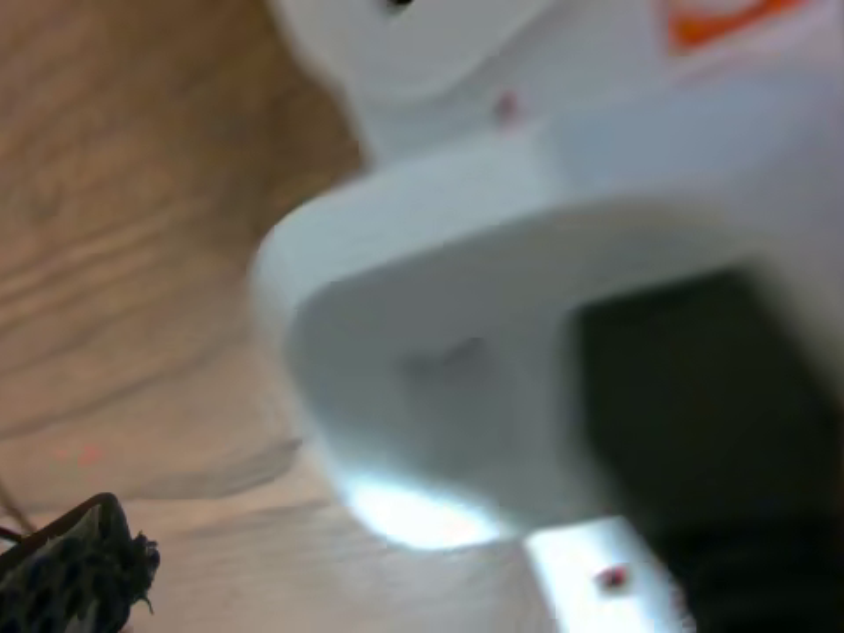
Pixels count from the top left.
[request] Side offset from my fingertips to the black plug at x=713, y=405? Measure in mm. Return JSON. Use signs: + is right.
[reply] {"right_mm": 32}
